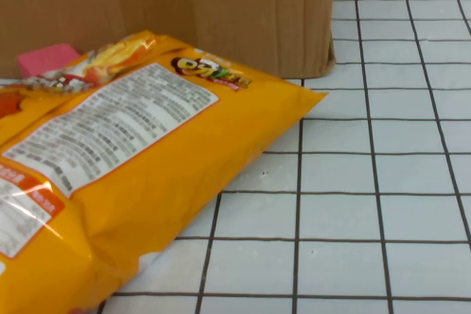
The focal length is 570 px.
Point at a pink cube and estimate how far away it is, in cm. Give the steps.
Pixel: (53, 58)
Endpoints: (20, 67), (76, 51)
Apparent size = √((76 - 20)² + (67 - 51)²) = 58 px
True size ≈ 3.8 cm
Distance from the camera = focal length · true size / apparent size = 570 · 3.8 / 58 = 37.3 cm
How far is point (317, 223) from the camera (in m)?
0.325
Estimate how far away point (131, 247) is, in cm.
27.8
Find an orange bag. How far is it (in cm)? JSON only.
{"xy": [120, 141], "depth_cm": 25.9}
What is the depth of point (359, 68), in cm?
44.6
